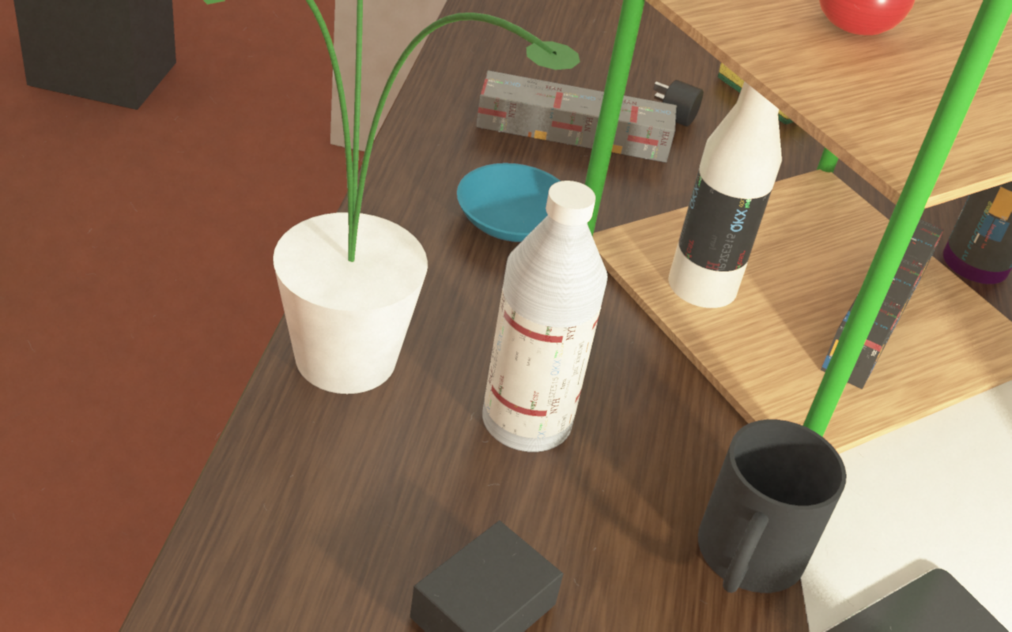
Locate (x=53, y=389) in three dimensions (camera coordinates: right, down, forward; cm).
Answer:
(-66.7, 10.9, 179.4)

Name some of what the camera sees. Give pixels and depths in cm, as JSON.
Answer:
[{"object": "bowl", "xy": [505, 199], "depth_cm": 111.1}, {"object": "bottle", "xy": [727, 203], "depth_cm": 95.3}]

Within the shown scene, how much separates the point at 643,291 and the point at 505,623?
1.226 feet

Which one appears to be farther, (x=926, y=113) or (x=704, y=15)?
(x=704, y=15)

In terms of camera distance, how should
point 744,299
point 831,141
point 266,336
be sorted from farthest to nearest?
point 266,336 > point 744,299 > point 831,141

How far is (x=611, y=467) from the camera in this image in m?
0.891

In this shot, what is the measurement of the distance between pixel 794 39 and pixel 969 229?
32.4 centimetres

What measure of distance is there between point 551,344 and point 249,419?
0.760ft

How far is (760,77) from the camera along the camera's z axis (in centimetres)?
83.1

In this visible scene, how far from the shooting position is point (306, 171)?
7.440 ft

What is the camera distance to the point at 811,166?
1.224 meters

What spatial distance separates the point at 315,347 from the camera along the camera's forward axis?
0.876 m

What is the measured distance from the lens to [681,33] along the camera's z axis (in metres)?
1.396

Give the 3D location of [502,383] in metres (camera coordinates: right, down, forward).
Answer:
(-0.003, 0.048, 0.862)

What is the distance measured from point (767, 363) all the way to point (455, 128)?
40.2 cm

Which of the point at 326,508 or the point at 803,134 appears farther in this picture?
the point at 803,134

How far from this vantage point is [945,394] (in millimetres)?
981

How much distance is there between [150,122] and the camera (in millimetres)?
2322
